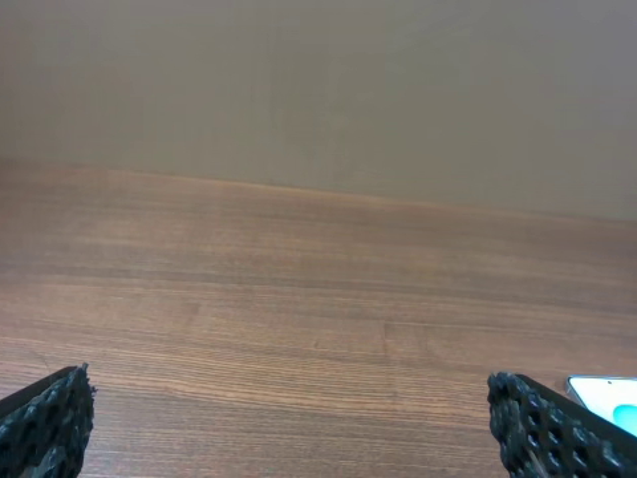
1. How far must I translate sideways so my jaws align with the phone?
0.247 m right
2. would 0.11 m of forward travel leave the gripper short of the phone
Reply YES or NO.
YES
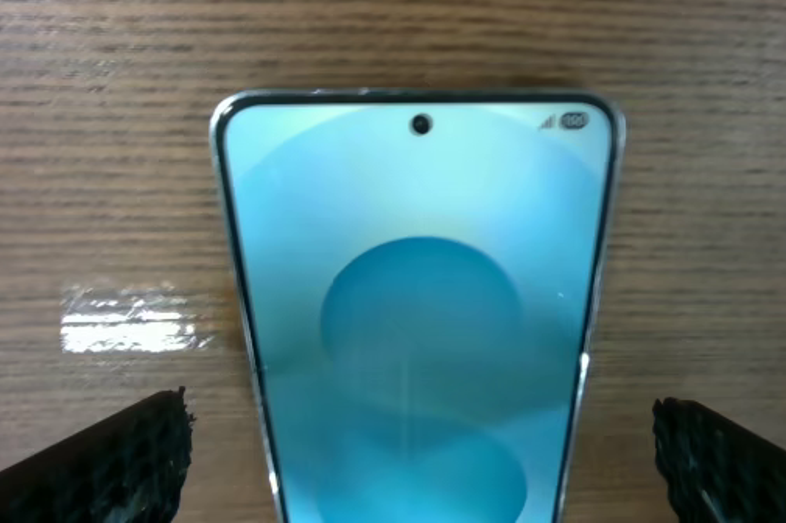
3. How far must I translate sideways so my jaws align with the phone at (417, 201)?
0.002 m left
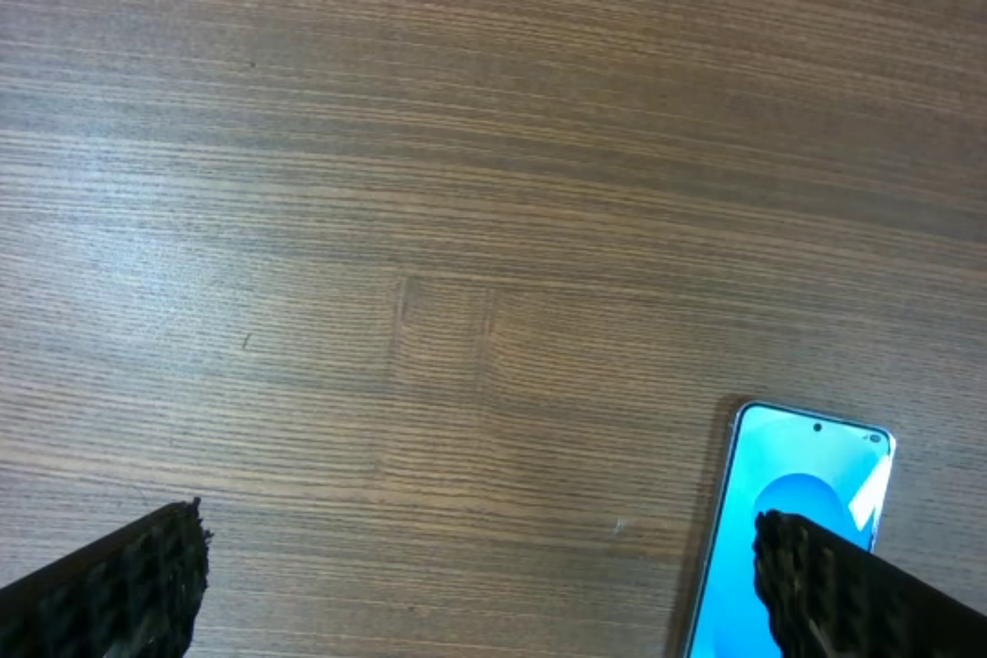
4. How far must I translate sideways so my jaws align with the phone?
0.135 m right
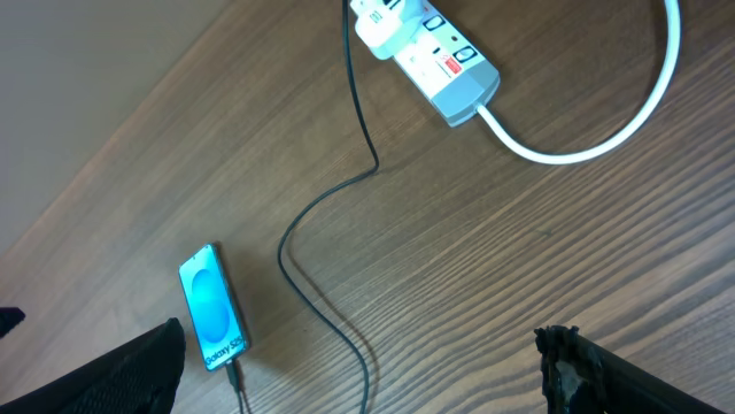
5. How far must I translate sideways so my jaws align with the phone?
0.187 m left
